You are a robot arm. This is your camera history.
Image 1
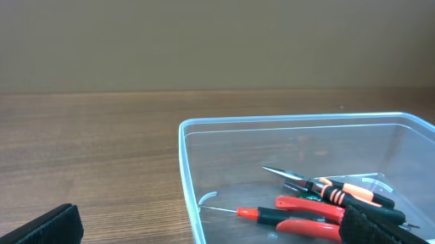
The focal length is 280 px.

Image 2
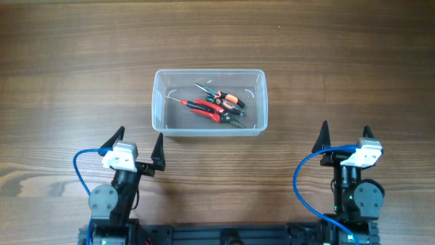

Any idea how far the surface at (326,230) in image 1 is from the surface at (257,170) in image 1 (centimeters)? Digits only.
11.2
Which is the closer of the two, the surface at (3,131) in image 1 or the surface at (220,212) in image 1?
surface at (220,212) in image 1
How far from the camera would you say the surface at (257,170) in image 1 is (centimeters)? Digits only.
36.6
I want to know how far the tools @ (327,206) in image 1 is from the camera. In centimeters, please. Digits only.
31.7
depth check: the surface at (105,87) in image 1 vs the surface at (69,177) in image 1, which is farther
surface at (105,87) in image 1
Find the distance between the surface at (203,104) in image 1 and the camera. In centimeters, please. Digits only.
57.9
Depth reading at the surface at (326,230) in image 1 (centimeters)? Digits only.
28.7
